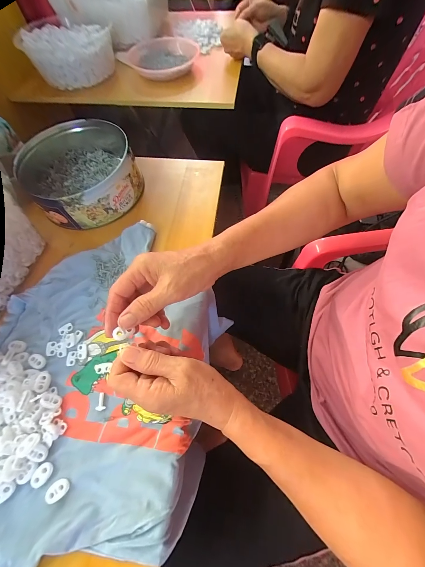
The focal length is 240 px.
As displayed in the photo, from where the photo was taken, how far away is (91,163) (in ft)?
1.543

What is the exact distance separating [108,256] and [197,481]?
339 mm

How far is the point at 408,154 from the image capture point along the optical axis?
0.225m

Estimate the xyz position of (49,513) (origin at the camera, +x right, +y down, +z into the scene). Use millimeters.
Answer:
(-162, 228, 239)

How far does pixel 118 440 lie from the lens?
267mm

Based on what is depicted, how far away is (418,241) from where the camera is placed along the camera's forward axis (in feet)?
0.604

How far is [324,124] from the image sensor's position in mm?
599

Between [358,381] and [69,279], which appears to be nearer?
[358,381]

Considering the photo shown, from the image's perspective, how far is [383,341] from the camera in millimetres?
215

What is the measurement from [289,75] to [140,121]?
49.6 cm

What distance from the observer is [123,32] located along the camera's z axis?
0.721m

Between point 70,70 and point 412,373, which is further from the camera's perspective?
point 70,70

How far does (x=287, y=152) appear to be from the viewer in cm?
63.7

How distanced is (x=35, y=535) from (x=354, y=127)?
34.44 inches

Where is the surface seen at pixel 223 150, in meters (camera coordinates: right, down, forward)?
(0.038, -0.465, 0.841)

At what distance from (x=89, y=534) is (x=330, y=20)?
31.83 inches

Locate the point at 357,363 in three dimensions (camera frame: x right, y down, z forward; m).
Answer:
(0.163, 0.090, 0.269)

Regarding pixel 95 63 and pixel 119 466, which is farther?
pixel 95 63

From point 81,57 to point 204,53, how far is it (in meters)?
0.352

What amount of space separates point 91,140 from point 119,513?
592mm

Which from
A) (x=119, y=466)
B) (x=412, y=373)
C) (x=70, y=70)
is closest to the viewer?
(x=412, y=373)

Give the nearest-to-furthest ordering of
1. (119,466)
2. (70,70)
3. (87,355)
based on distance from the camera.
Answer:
(119,466) < (87,355) < (70,70)

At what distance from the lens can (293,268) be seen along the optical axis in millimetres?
508
